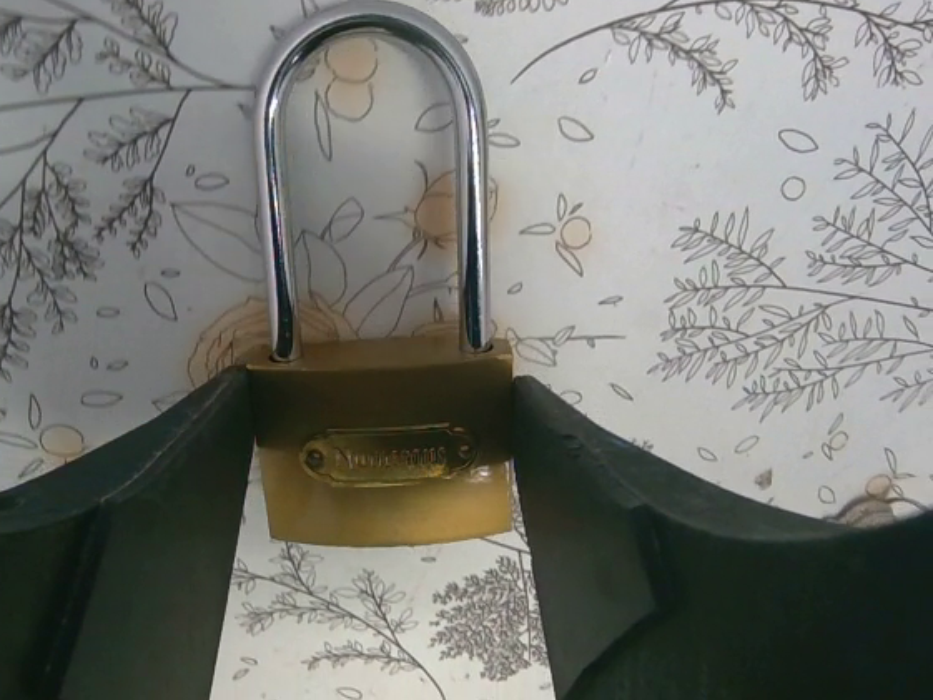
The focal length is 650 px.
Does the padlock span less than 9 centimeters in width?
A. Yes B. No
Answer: A. Yes
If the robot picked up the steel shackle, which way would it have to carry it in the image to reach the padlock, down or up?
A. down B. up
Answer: A. down
